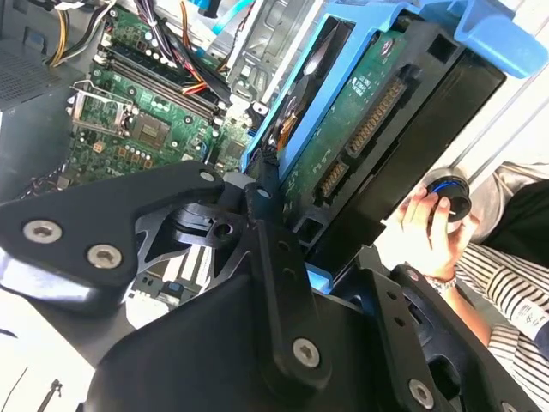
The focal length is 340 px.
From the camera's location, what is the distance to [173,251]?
101 mm

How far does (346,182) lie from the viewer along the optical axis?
0.108 meters

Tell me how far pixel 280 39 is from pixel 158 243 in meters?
0.362

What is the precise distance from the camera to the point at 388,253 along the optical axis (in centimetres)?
56.2

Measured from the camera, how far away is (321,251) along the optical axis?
119mm

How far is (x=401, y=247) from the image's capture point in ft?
1.755

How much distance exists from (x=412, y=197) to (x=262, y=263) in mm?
455

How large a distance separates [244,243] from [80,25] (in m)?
0.416

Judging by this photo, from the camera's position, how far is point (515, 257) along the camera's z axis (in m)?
0.730

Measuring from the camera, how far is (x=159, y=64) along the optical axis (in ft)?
1.289

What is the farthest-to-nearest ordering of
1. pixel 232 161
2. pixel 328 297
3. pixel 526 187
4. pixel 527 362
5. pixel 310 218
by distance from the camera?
pixel 526 187 → pixel 527 362 → pixel 232 161 → pixel 310 218 → pixel 328 297

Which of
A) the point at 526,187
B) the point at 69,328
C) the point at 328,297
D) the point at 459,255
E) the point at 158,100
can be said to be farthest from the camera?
the point at 526,187

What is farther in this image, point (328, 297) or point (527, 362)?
point (527, 362)

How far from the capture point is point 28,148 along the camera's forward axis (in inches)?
14.36

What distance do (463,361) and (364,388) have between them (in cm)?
3.8

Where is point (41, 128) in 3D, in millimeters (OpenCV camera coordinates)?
(-254, -84, 370)

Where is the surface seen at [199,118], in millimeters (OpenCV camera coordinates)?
(-93, -109, 434)

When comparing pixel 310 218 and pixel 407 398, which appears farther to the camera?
pixel 310 218

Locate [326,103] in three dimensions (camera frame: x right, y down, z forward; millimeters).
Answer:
(20, -37, 126)

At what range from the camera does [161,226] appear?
10.0cm

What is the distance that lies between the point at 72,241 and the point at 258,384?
0.044 meters

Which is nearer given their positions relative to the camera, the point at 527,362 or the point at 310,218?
the point at 310,218
